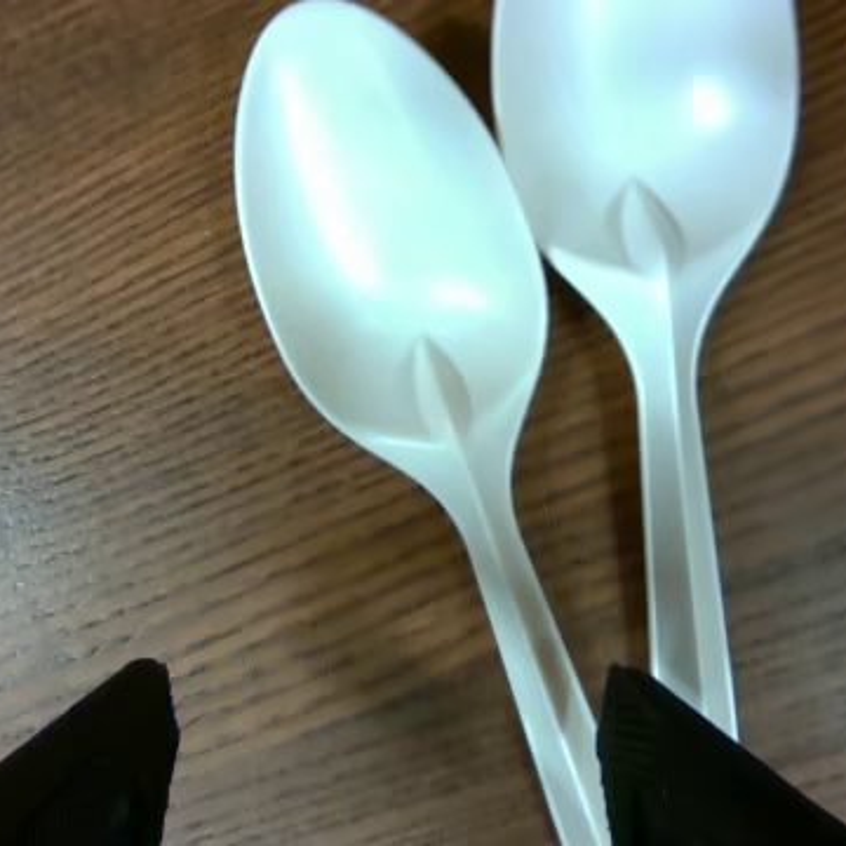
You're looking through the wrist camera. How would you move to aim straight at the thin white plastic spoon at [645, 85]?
35 mm right, 70 mm up
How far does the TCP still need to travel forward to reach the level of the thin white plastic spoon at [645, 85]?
42 mm
